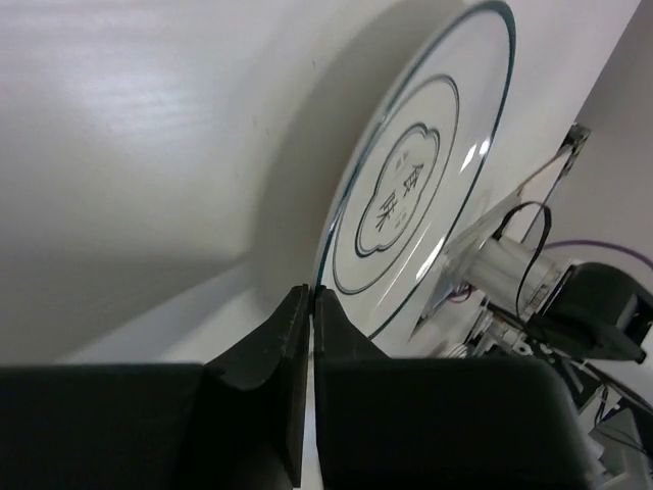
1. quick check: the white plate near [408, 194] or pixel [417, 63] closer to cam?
pixel [417, 63]
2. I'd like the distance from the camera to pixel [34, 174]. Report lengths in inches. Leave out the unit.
3
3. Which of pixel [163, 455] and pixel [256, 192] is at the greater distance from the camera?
pixel [256, 192]
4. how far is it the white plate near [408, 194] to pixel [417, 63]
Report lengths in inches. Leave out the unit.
3
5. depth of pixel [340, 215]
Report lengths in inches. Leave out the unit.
7
